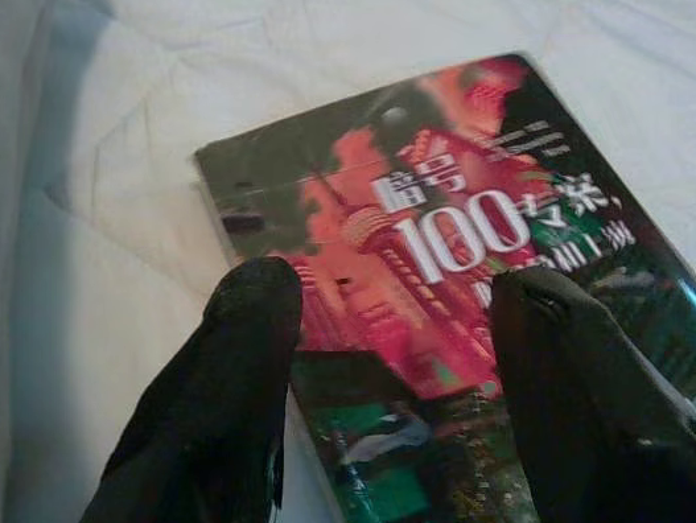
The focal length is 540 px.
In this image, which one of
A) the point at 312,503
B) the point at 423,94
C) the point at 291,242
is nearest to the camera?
the point at 312,503

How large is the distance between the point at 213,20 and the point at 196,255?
120 millimetres

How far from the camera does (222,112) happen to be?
0.708 feet

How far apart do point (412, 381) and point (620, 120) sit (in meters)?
0.159

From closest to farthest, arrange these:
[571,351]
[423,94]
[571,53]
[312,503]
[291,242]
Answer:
[571,351], [312,503], [291,242], [423,94], [571,53]

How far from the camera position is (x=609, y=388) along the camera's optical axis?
0.209ft

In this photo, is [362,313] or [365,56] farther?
[365,56]

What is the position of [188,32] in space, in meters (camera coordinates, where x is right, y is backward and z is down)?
(-0.070, -0.235, -0.101)

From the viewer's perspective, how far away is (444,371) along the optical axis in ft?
0.514

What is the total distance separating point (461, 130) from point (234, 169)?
0.085m

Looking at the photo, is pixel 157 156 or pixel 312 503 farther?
pixel 157 156

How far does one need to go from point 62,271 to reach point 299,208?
3.18 inches

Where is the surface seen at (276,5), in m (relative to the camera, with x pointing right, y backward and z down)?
(-0.033, -0.247, -0.118)

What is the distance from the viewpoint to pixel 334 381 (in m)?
0.156

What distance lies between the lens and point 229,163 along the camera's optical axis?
0.199 m

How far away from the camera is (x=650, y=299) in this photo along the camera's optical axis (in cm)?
17.6

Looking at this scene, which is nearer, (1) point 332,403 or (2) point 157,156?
(1) point 332,403

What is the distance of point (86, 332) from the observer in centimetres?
17.0

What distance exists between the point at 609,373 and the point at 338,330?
0.103m

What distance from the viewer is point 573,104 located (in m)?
0.235

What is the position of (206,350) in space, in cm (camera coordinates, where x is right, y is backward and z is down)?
(-1.8, -7.1, 1.2)

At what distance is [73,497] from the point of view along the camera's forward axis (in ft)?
0.488

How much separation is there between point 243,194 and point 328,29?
0.103 metres
